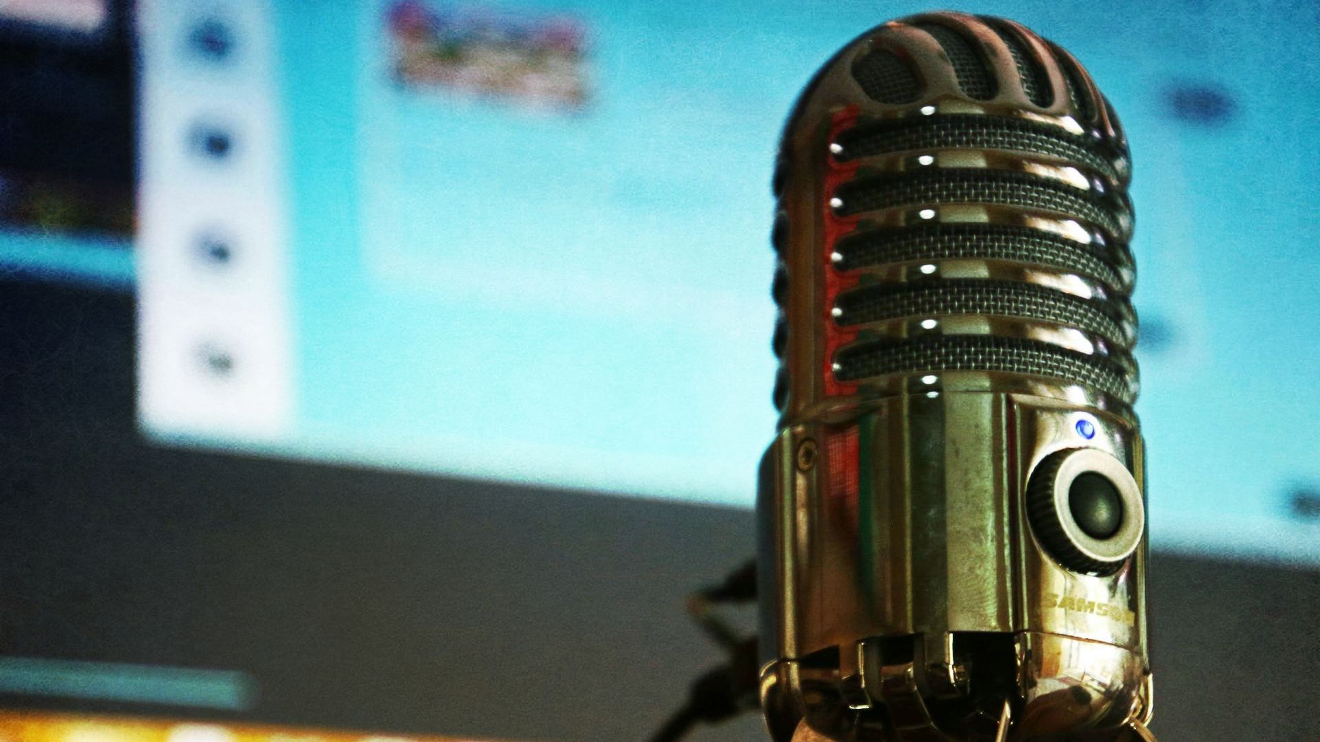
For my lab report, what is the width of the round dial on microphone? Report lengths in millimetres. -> 18
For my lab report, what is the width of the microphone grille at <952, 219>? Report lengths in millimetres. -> 50
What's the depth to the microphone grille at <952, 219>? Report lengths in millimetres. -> 319
